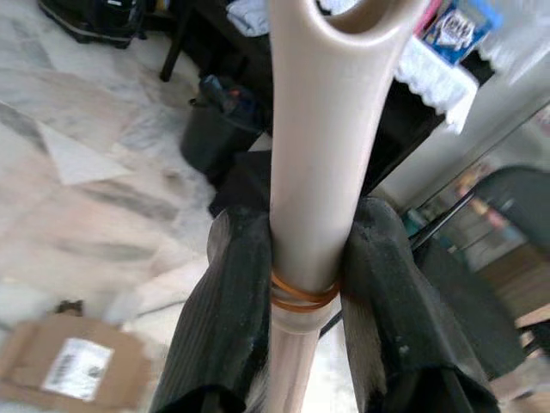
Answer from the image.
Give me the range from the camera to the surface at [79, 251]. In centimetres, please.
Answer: I'd say 86.6 centimetres.
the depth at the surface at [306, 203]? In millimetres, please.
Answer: Estimated at 75 millimetres.
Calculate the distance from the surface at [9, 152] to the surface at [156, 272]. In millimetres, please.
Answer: Approximately 506 millimetres.
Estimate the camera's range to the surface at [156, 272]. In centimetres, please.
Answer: The depth is 93.8 centimetres.
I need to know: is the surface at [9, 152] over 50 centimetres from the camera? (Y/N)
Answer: Y
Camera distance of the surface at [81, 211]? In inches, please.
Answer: Around 36.7 inches.
